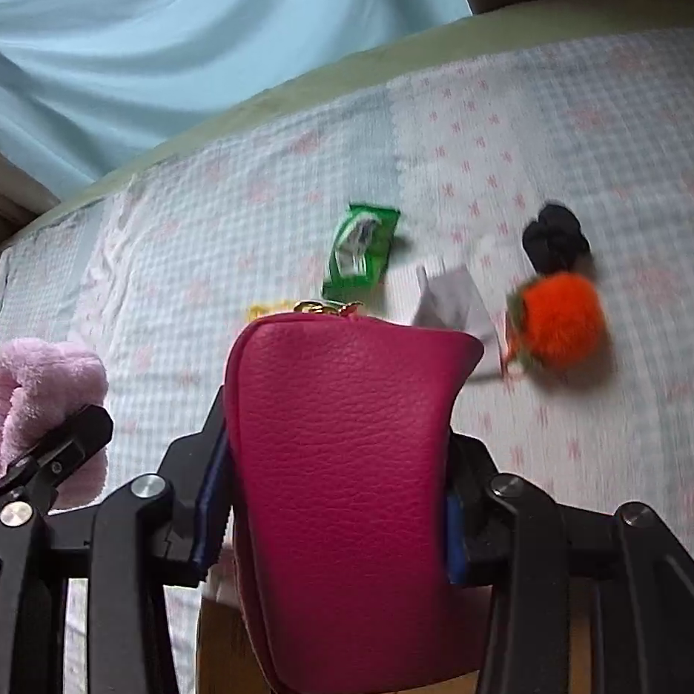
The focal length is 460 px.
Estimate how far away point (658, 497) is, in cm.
24.8
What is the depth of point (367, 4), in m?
0.781
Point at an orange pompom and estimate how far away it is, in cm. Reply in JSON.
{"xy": [563, 331], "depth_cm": 30.2}
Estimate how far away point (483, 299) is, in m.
0.398
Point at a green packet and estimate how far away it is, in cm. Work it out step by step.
Position in the image: (357, 261)
Edge pixels: (346, 301), (372, 205)
Size in pixels = sqrt((372 - 346)^2 + (301 - 205)^2) = 99 px
Real size: about 10.3 cm
Depth = focal length * real size / size in pixels = 460 * 10.3 / 99 = 47.9 cm
